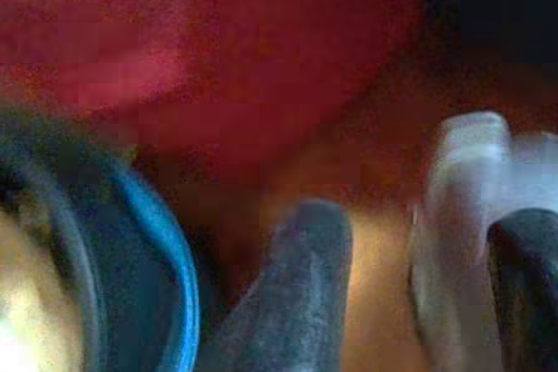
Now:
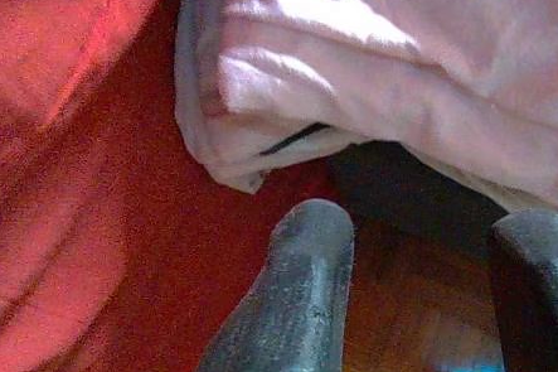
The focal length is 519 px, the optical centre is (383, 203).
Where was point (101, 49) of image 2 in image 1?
out of view
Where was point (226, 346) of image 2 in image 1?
on the gripper
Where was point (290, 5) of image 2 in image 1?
out of view
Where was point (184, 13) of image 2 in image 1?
out of view
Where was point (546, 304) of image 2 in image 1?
on the gripper
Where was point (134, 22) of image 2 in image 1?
out of view
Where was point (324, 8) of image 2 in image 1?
out of view
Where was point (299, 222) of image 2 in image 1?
on the gripper
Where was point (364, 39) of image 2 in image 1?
out of view
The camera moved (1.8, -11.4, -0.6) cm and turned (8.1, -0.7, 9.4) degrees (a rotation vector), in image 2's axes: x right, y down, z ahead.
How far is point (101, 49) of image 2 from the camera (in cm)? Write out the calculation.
Same point in image 1: out of view, so can't triangulate
Depth by eye ≈ 21.0 cm
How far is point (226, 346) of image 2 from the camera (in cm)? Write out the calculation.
Same point in image 1: it moves with the camera, so can't triangulate
Depth by eye ≈ 6.4 cm
